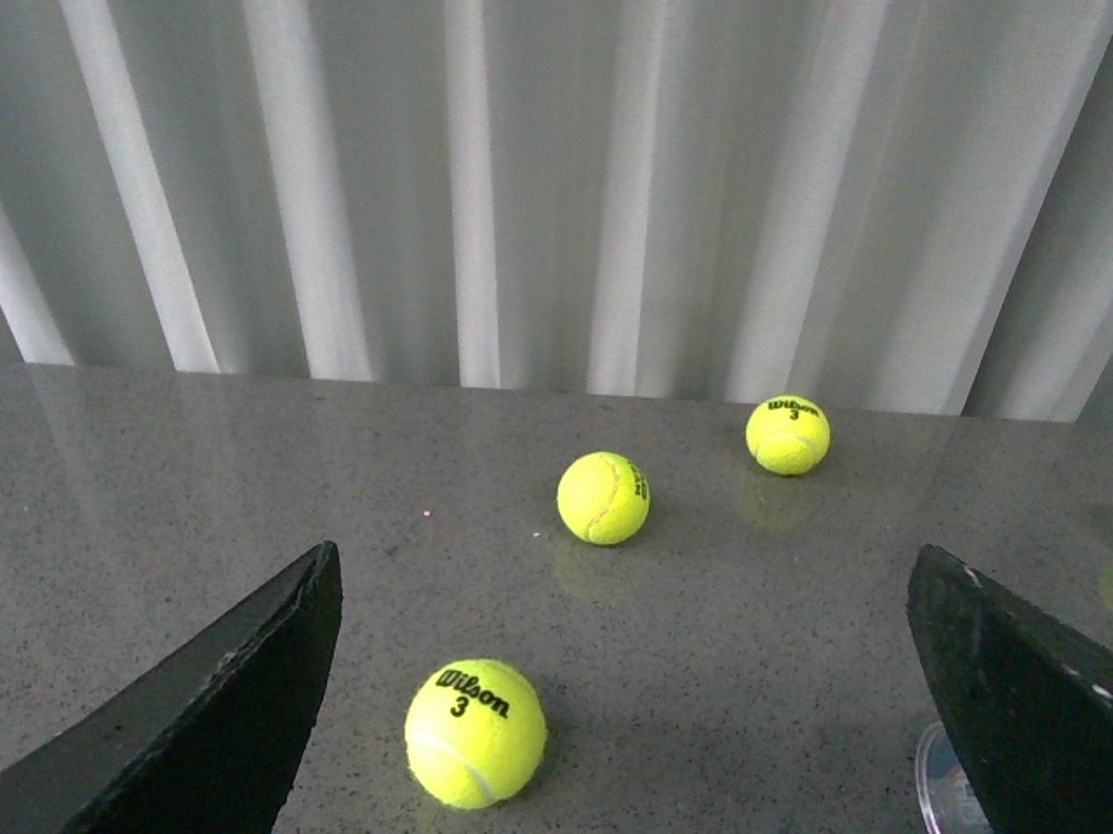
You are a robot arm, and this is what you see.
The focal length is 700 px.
- The arm nudges the yellow ball at pixel x=786, y=430 directly toward the tennis ball at pixel x=473, y=720. In which image direction does the yellow ball at pixel x=786, y=430 move, right or left?
= left
- With a barrier placed midway between the tennis ball at pixel x=473, y=720 and the yellow ball at pixel x=786, y=430, which side of it in the image, left or right, would the arm reach to grab the yellow ball at pixel x=786, y=430?
= right
- When handing tools across in bottom-to-top image order, which of the yellow ball at pixel x=786, y=430 or the tennis ball at pixel x=473, y=720 passes over last?
= the yellow ball
- Reading the picture as a north-up map, is the tennis ball at pixel x=473, y=720 further north than the yellow ball at pixel x=786, y=430?
= no
